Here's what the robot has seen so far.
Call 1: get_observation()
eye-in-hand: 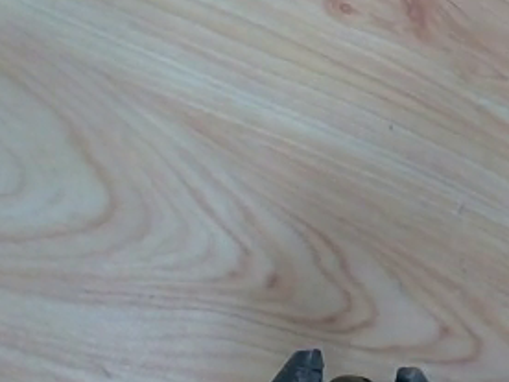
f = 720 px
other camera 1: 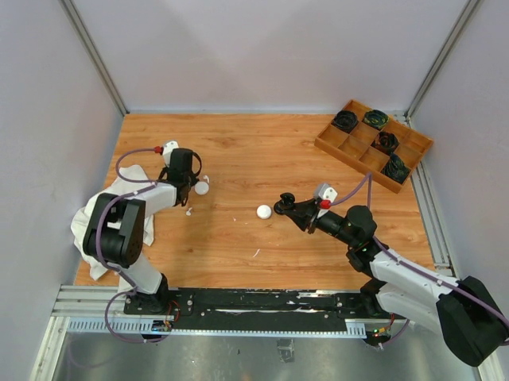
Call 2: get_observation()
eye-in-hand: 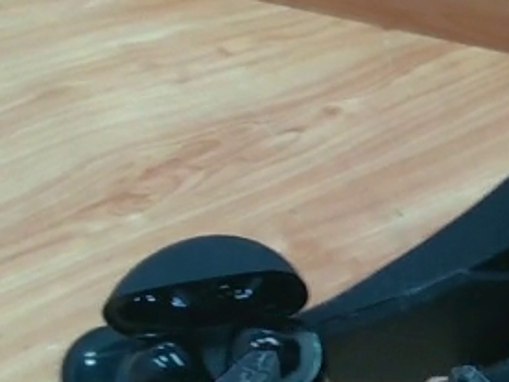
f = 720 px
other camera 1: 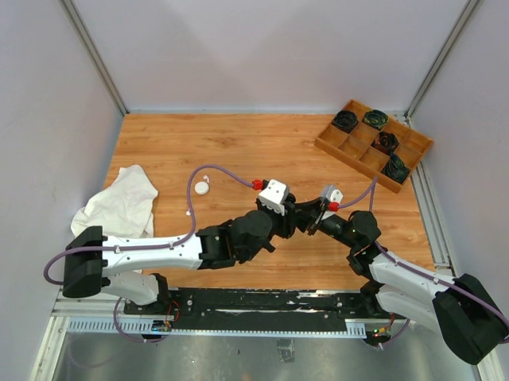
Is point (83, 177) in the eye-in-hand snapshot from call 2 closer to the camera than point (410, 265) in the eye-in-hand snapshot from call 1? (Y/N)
N.
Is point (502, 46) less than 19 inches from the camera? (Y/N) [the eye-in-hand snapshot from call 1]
Y.
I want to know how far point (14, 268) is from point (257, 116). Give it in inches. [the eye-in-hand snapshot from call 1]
Roughly 2.8 inches.
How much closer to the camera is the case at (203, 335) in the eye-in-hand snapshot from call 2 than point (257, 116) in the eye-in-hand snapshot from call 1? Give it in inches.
1.0 inches.
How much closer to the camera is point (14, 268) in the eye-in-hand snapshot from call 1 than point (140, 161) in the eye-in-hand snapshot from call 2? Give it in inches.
10.6 inches.
